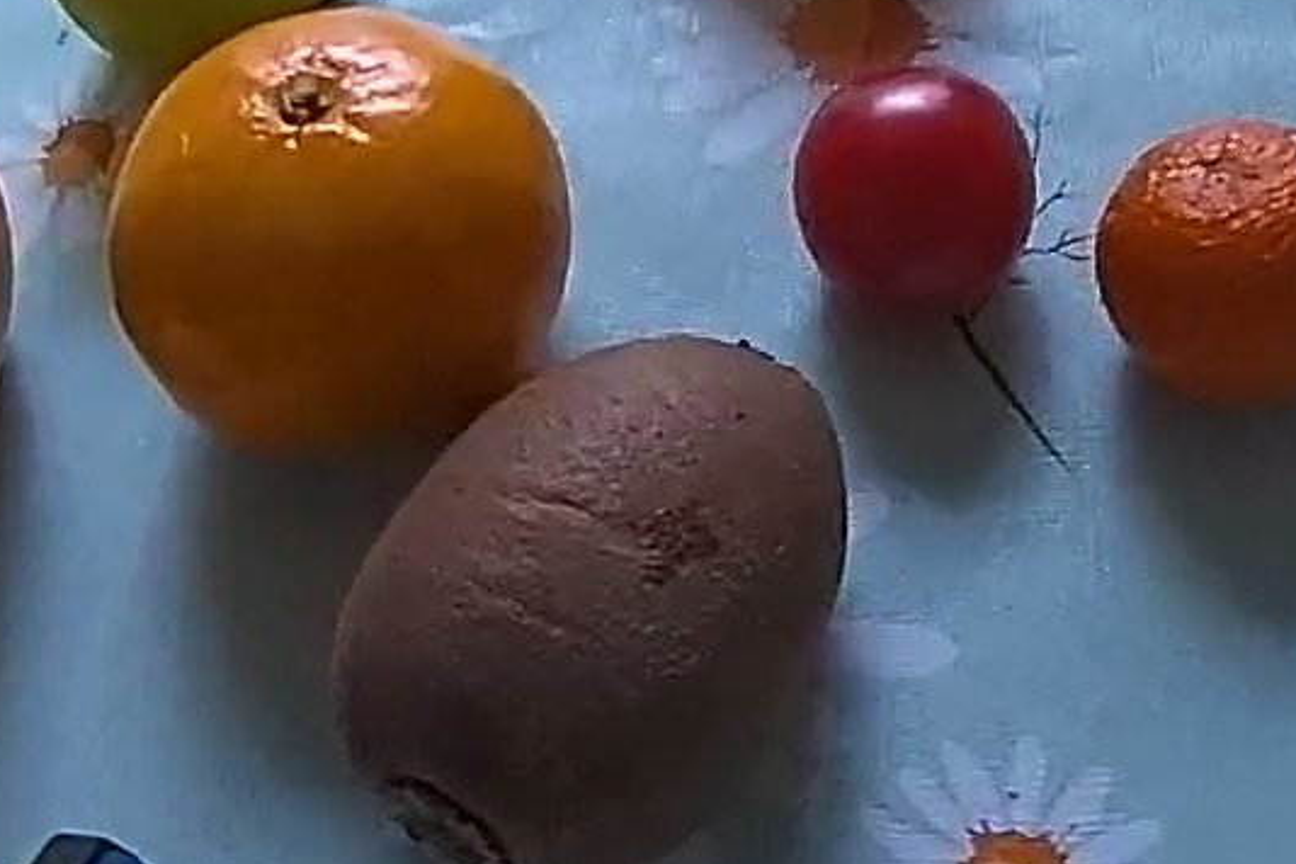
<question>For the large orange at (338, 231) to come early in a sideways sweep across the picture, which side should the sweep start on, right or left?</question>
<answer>left</answer>
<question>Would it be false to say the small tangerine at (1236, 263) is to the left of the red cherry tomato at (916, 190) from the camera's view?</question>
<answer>yes</answer>
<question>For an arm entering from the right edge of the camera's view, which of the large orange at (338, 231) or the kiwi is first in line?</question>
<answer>the kiwi</answer>
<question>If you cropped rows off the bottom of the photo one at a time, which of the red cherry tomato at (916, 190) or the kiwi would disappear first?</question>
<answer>the kiwi</answer>
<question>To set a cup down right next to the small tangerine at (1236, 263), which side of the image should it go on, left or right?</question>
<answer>right</answer>
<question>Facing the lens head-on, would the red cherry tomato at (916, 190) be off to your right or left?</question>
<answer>left</answer>
